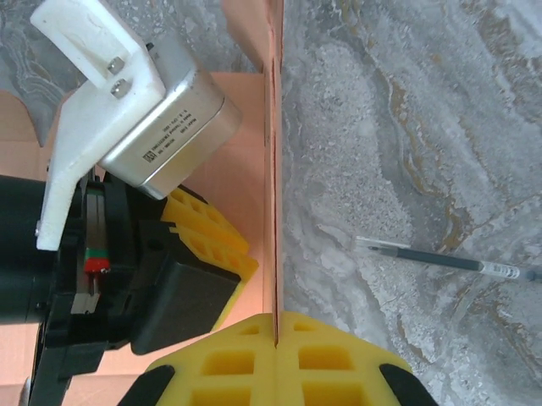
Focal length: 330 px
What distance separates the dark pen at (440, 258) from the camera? 21.9 cm
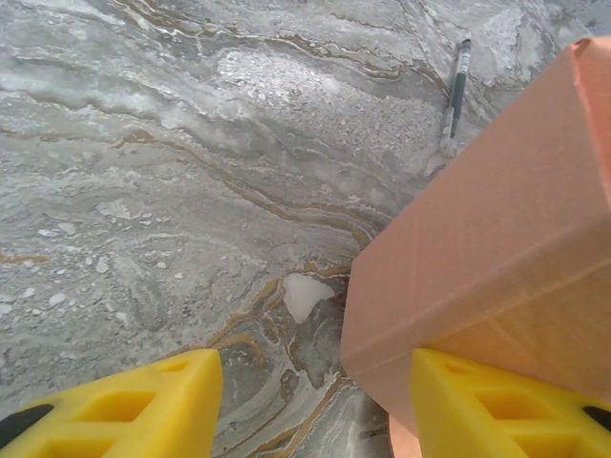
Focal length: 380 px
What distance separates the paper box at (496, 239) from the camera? 7.2 cm
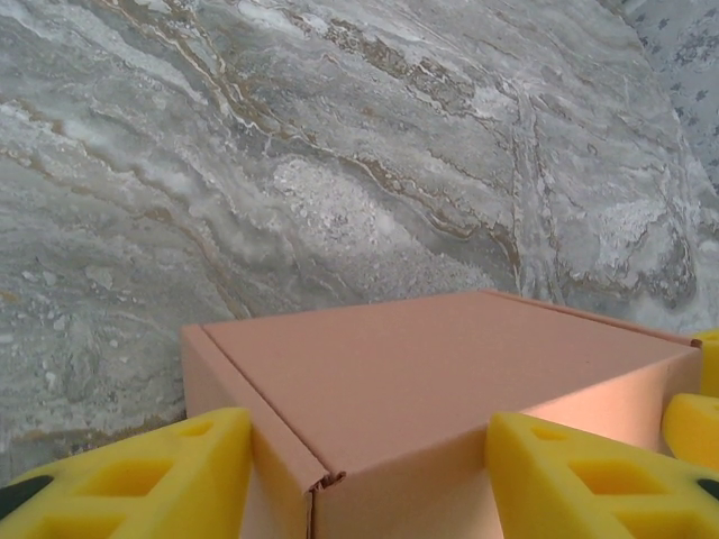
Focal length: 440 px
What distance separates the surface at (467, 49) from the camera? 34.6 cm
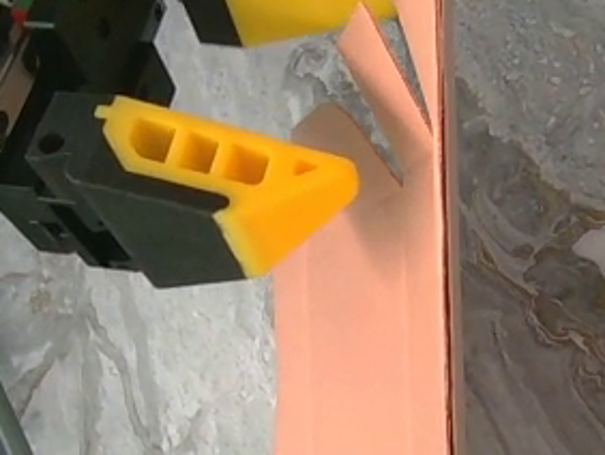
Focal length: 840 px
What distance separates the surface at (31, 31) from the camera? 22.7 cm
